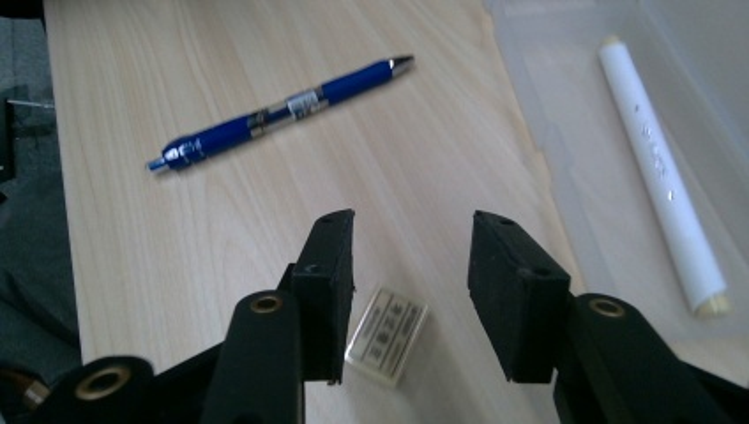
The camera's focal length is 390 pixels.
Q1. How long would the small eraser be if I held it up to a ruler? In millimeters, please.
A1. approximately 30mm

Q2. What's the depth to the table? In millimeters, please.
A2. approximately 176mm

Q3. How much jaw opening does the small eraser require? In millimeters, please.
A3. approximately 21mm

Q4. Compare the depth of the small eraser and the blue pen; which is closer to the camera?
A4. the small eraser

